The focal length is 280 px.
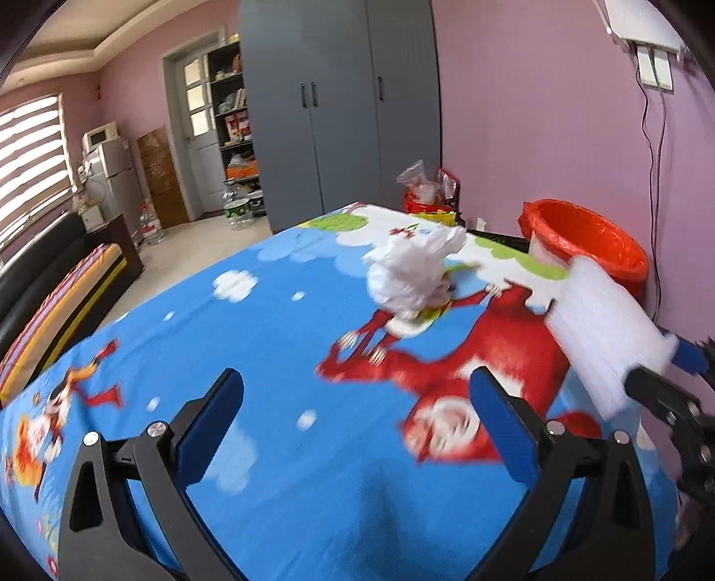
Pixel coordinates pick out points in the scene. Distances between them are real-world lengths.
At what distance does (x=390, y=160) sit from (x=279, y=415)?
5.683 feet

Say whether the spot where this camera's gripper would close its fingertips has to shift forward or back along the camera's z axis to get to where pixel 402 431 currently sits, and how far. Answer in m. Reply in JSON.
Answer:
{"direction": "forward", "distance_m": 0.050}

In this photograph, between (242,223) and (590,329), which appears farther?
(242,223)

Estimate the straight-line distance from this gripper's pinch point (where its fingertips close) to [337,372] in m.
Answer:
0.11

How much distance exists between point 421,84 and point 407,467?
185.0 cm

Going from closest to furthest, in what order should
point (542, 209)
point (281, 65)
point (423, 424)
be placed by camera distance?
1. point (423, 424)
2. point (542, 209)
3. point (281, 65)

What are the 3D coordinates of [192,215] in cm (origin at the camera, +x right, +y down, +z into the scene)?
(-191.1, -91.2, 270.0)

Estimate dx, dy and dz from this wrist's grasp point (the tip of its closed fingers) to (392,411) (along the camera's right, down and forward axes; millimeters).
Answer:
(28, 55, 65)

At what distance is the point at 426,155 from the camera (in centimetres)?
159.4

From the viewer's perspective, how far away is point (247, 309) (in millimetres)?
313

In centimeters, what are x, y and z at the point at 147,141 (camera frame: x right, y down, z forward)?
(-238.2, -172.6, 208.0)

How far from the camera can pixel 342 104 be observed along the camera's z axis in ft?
4.55

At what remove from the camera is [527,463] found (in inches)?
2.31

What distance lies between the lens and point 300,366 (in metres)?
0.24

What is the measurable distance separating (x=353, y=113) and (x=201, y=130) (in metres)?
2.07

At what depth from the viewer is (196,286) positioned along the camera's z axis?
37.0 cm

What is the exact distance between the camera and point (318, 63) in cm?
121.0

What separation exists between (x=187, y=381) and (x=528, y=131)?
3.359ft

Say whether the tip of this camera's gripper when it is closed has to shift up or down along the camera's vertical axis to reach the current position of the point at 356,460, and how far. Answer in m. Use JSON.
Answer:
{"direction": "down", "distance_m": 0.081}

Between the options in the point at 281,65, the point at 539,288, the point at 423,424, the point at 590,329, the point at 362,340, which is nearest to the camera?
the point at 590,329

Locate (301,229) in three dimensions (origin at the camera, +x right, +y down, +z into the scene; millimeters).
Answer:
(-100, -115, 484)

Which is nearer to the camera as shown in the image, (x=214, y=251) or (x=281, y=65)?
(x=281, y=65)

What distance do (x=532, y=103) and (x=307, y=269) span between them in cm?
84.1

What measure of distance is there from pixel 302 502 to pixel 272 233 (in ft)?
6.44

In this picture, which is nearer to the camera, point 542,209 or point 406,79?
point 542,209

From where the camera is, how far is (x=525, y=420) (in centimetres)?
6.9

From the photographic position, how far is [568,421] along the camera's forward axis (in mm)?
155
